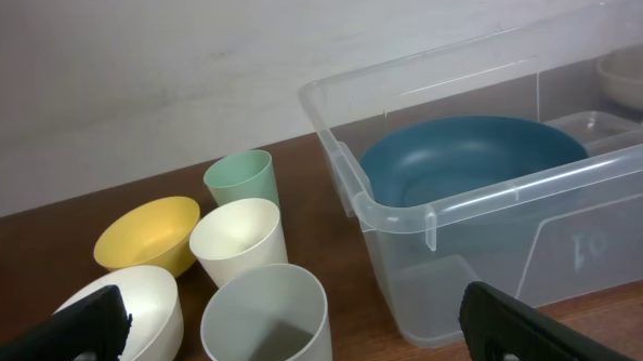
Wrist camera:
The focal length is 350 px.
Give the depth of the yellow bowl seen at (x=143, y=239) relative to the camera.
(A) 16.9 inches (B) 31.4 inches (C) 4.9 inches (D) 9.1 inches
A

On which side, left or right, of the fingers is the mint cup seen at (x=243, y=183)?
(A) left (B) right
A

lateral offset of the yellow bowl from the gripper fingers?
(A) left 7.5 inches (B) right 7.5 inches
A

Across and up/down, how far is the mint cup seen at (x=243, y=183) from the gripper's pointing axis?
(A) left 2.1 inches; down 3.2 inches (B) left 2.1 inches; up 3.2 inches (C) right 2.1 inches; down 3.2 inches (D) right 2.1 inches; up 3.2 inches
A

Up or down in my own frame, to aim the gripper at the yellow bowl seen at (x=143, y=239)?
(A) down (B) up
A

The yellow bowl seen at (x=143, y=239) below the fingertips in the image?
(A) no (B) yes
A

